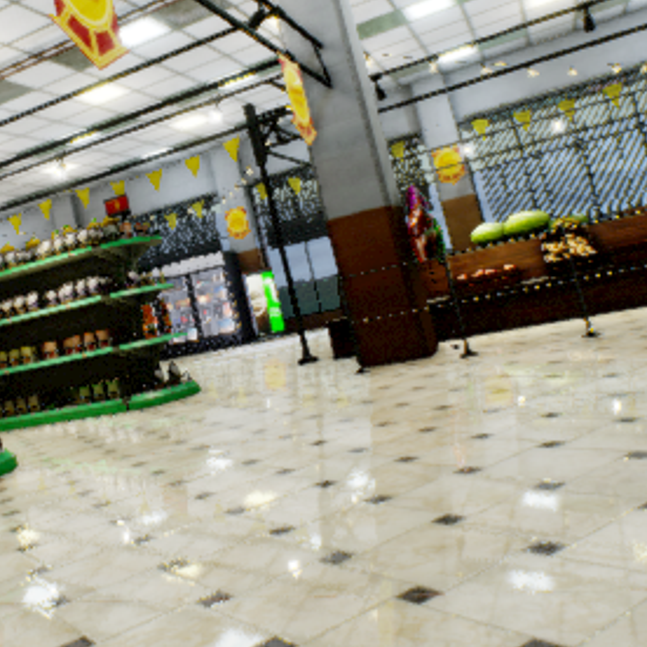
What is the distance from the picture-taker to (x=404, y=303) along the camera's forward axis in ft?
25.8

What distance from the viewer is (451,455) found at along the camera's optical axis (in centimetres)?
376

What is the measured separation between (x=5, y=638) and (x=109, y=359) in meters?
6.90

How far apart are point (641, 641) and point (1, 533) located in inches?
118

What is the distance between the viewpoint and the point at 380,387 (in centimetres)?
643

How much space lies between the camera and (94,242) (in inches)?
337

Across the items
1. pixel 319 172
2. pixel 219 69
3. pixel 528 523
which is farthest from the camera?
pixel 219 69

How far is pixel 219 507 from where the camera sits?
11.6 feet

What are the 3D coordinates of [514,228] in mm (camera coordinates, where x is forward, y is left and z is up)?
(10088, -2263, 1265)

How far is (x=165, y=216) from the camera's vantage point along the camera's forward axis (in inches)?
751

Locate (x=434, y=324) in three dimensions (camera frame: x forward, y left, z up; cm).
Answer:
(930, -118, 5)

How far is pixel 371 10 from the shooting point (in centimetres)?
1180

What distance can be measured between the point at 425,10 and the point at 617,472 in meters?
11.1

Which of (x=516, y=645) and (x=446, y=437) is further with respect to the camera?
(x=446, y=437)

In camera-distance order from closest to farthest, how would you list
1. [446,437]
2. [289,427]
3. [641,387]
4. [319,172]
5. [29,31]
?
1. [446,437]
2. [641,387]
3. [289,427]
4. [319,172]
5. [29,31]

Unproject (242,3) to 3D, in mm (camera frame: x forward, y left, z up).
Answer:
(10038, 1146, 4490)

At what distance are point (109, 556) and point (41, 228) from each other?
1927cm

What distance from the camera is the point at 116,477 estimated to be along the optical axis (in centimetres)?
468

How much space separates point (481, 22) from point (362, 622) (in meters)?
13.8

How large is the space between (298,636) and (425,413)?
2.92m

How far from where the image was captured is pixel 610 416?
13.2 feet

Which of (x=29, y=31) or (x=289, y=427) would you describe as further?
(x=29, y=31)

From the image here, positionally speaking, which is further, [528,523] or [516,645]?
[528,523]
